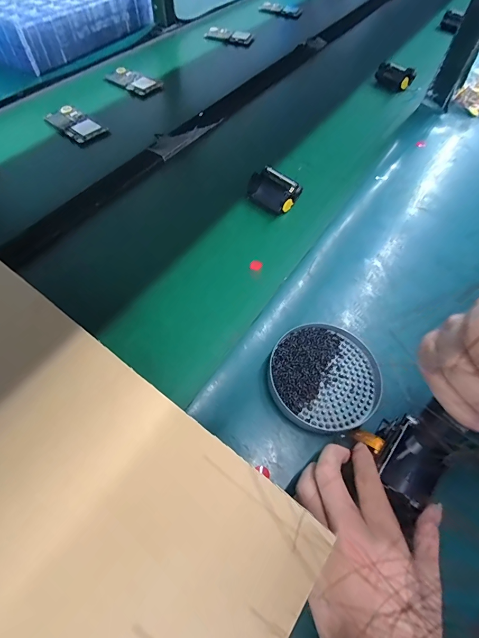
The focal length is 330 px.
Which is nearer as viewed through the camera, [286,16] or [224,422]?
[224,422]

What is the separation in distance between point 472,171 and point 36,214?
0.78 m

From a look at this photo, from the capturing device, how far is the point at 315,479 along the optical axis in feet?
0.89

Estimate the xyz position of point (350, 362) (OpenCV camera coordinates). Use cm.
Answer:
(12.1, 4.8, 36.1)

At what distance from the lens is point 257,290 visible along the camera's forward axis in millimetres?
426

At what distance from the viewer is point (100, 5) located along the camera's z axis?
73.7cm

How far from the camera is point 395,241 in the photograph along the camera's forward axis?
47.0 cm

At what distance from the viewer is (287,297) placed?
0.41 m

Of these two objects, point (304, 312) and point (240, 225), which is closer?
point (304, 312)

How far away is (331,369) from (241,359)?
0.317 feet

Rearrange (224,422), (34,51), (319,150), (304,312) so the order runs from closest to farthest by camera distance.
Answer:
(224,422)
(304,312)
(319,150)
(34,51)

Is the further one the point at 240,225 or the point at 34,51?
the point at 34,51

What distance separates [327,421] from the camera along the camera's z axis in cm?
32.8

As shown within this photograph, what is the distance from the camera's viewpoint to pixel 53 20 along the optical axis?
0.66 meters

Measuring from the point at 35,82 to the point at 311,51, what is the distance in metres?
0.65

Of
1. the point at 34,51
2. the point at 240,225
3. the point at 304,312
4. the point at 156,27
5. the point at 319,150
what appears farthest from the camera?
the point at 156,27

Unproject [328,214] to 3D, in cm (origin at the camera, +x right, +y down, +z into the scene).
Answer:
(13.4, -15.8, 49.9)

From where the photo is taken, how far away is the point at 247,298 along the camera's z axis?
419 millimetres

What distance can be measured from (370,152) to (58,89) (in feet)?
2.04

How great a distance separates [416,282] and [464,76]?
1.499ft

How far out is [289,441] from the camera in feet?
1.07

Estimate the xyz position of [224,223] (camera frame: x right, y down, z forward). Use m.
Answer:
(-0.023, -0.144, 0.493)

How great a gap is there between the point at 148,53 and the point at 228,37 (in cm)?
21.4
